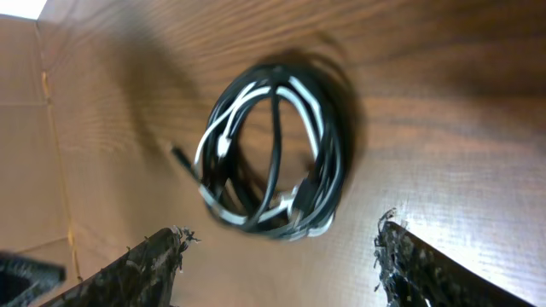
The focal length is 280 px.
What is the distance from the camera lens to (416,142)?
148mm

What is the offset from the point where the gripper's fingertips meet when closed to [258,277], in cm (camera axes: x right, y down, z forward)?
(-1.1, 8.1, 15.9)

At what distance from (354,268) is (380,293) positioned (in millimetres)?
21

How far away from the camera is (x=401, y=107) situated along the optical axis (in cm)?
15.1

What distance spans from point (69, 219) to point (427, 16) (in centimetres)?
96.6

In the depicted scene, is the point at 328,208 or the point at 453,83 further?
the point at 328,208

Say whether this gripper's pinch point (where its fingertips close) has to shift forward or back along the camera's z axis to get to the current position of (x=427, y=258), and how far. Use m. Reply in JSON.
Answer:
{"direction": "back", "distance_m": 0.026}

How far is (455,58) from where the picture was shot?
131mm

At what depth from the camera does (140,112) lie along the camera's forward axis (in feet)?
1.225

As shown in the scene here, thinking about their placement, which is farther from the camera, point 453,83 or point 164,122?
point 164,122

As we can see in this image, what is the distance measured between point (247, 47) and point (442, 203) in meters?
0.174

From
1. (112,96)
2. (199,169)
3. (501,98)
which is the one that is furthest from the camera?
(112,96)

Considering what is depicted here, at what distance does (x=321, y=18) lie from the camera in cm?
17.6

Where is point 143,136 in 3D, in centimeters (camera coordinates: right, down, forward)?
(-17.3, -2.1, 37.8)

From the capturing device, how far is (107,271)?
0.212 ft

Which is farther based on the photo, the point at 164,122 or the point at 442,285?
the point at 164,122

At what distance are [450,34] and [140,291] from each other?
16.4cm

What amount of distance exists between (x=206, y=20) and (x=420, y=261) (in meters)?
0.254

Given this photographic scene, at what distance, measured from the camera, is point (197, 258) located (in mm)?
324

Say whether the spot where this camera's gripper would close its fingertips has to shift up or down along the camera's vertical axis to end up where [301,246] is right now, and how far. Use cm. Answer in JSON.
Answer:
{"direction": "down", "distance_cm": 3.8}

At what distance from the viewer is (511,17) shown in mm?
116

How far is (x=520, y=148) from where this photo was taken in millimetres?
120

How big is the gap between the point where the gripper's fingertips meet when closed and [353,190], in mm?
99

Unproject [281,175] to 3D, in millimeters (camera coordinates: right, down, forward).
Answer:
(9, 18, 216)

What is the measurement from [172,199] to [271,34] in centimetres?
23.7

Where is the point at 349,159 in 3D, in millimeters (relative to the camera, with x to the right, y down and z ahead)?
(50, 4, 176)

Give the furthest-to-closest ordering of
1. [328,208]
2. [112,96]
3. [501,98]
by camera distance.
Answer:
[112,96] > [328,208] > [501,98]
